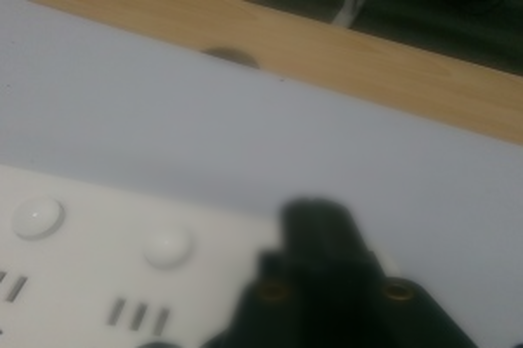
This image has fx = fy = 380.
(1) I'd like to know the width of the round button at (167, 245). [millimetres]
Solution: 14mm
